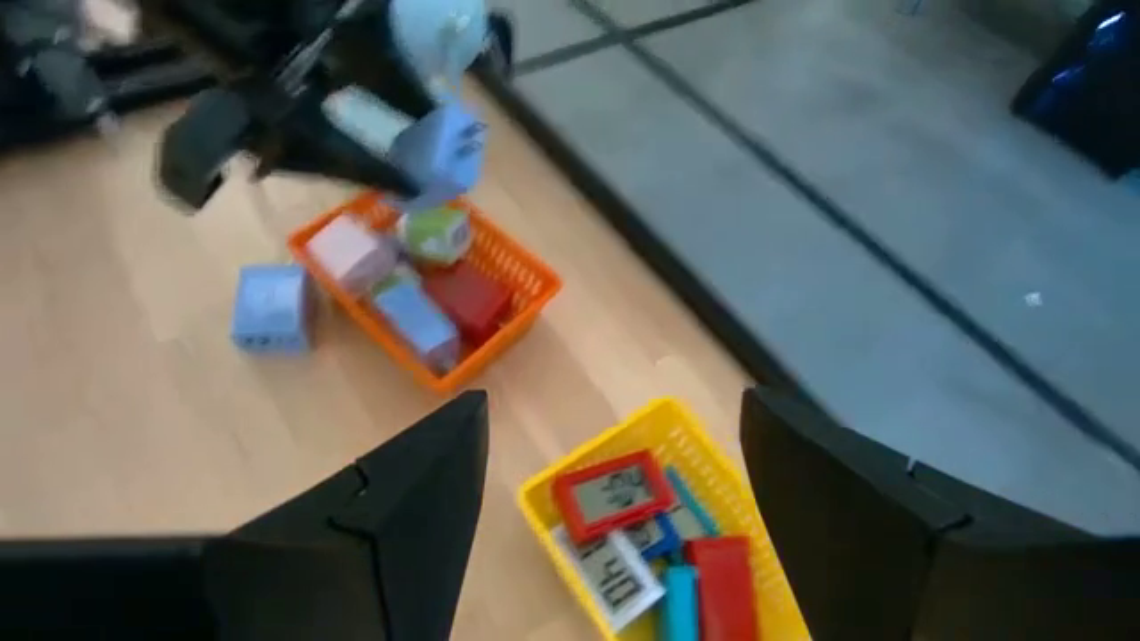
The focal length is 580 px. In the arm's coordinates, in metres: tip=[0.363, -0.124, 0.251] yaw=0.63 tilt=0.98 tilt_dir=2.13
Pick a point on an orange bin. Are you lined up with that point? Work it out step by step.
Orange bin: pixel (501, 259)
Spot straight below the gripper: (536, 621)
Gap right in the image ≈ -0.034 m
Gap up in the image ≈ 0.224 m
Image right, in the arm's axes = (cos(yaw), sin(yaw)) = (cos(0.63), sin(0.63)) = (0.808, 0.589)
Image up, in the arm's axes = (-sin(yaw), cos(yaw)) = (-0.589, 0.808)
Move = gap right * image right + gap up * image up = -0.034 * (0.808, 0.589) + 0.224 * (-0.589, 0.808) = (-0.159, 0.161) m
New position = tip + move = (0.363, -0.124) + (-0.159, 0.161) = (0.204, 0.037) m
Length of the move = sqrt((-0.159)^2 + 0.161^2) = 0.226 m
Lined up (within 0.02 m)? 0.226 >= 0.02, so no
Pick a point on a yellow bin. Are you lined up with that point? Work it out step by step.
Yellow bin: pixel (663, 430)
Spot straight below the gripper: (536, 621)
Gap right in the image ≈ 0.073 m
Gap up in the image ≈ 0.102 m
Image right, in the arm's axes = (cos(yaw), sin(yaw)) = (cos(0.63), sin(0.63)) = (0.808, 0.589)
Image up, in the arm's axes = (-sin(yaw), cos(yaw)) = (-0.589, 0.808)
Move = gap right * image right + gap up * image up = 0.073 * (0.808, 0.589) + 0.102 * (-0.589, 0.808) = (-0.001, 0.125) m
New position = tip + move = (0.363, -0.124) + (-0.001, 0.125) = (0.362, 0.001) m
Length of the move = sqrt((-0.001)^2 + 0.125^2) = 0.125 m
Lined up (within 0.02 m)? 0.125 >= 0.02, so no
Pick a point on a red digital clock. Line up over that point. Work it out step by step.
Red digital clock: pixel (611, 495)
Spot straight below the gripper: (536, 621)
Gap right in the image ≈ 0.036 m
Gap up in the image ≈ 0.055 m
Image right, in the arm's axes = (cos(yaw), sin(yaw)) = (cos(0.63), sin(0.63)) = (0.808, 0.589)
Image up, in the arm's axes = (-sin(yaw), cos(yaw)) = (-0.589, 0.808)
Move = gap right * image right + gap up * image up = 0.036 * (0.808, 0.589) + 0.055 * (-0.589, 0.808) = (-0.003, 0.066) m
New position = tip + move = (0.363, -0.124) + (-0.003, 0.066) = (0.360, -0.058) m
Length of the move = sqrt((-0.003)^2 + 0.066^2) = 0.066 m
Lined up before moving (within 0.02 m)? 0.066 >= 0.02, so no
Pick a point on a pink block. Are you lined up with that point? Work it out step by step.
Pink block: pixel (353, 251)
Spot straight below the gripper: (536, 621)
Gap right in the image ≈ -0.129 m
Gap up in the image ≈ 0.203 m
Image right, in the arm's axes = (cos(yaw), sin(yaw)) = (cos(0.63), sin(0.63)) = (0.808, 0.589)
Image up, in the arm's axes = (-sin(yaw), cos(yaw)) = (-0.589, 0.808)
Move = gap right * image right + gap up * image up = -0.129 * (0.808, 0.589) + 0.203 * (-0.589, 0.808) = (-0.224, 0.088) m
New position = tip + move = (0.363, -0.124) + (-0.224, 0.088) = (0.139, -0.036) m
Length of the move = sqrt((-0.224)^2 + 0.088^2) = 0.241 m
Lined up (within 0.02 m)? 0.241 >= 0.02, so no
